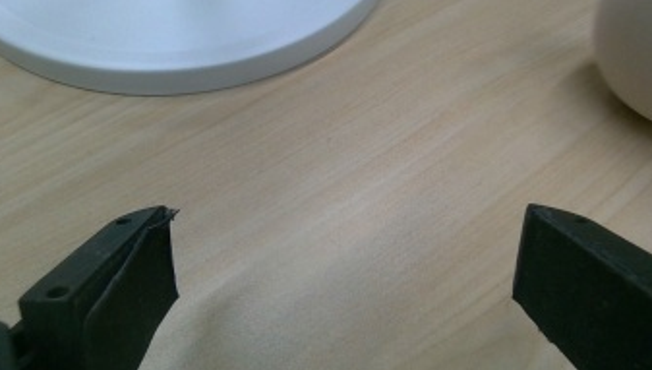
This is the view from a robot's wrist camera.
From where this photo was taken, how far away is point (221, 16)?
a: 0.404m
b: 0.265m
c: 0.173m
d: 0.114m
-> c
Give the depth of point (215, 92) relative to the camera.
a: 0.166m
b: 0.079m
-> a
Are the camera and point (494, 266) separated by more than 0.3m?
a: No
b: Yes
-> a
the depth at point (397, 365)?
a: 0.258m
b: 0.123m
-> b
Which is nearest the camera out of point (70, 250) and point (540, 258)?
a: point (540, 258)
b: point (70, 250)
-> a
